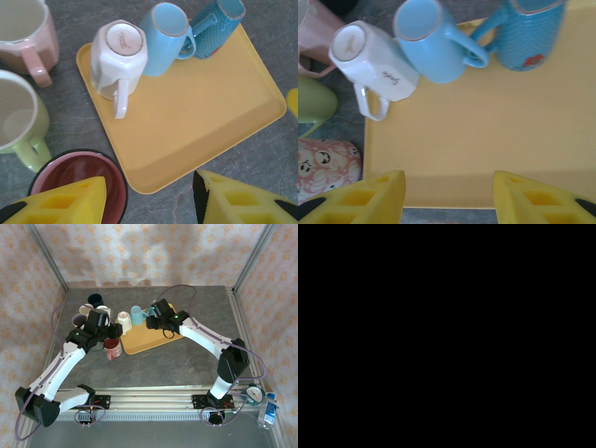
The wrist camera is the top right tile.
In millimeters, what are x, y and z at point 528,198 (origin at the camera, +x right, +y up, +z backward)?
(31, -34, -70)

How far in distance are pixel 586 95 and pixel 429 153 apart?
226 millimetres

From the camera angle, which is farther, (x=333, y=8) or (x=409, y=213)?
(x=333, y=8)

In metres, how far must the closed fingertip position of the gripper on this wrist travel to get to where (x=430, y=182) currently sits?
0.185

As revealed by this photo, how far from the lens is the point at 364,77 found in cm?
21.4

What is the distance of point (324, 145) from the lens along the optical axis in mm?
245

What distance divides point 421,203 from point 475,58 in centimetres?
22.0

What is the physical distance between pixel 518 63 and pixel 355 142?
284mm

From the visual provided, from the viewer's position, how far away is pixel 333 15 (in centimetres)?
27.8

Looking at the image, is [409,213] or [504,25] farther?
[409,213]

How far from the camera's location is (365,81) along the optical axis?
22.1 centimetres

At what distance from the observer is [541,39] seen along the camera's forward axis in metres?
0.195

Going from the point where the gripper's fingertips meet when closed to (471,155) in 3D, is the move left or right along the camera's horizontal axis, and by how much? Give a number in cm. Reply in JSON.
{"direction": "right", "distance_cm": 3.2}

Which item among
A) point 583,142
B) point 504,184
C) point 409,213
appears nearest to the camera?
point 504,184

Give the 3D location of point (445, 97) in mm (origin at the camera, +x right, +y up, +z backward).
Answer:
(-5, 20, -283)

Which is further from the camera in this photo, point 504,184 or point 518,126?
point 518,126

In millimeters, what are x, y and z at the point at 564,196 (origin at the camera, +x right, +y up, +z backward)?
(42, -31, -65)

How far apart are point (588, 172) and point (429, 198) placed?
20.7 cm

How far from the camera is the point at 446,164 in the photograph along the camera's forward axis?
26.2 centimetres

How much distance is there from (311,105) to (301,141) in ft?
0.258

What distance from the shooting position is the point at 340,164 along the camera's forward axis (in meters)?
0.251

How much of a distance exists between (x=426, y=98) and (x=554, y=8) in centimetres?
19.6

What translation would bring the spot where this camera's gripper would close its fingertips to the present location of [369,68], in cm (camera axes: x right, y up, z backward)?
(-9.1, 8.3, -11.3)

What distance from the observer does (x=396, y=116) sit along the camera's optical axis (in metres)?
0.298

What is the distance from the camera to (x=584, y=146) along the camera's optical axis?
0.736 feet

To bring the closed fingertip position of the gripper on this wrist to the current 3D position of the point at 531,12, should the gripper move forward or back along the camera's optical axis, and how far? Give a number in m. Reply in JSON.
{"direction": "forward", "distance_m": 0.074}

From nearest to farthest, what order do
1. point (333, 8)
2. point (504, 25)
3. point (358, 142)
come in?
point (504, 25)
point (358, 142)
point (333, 8)
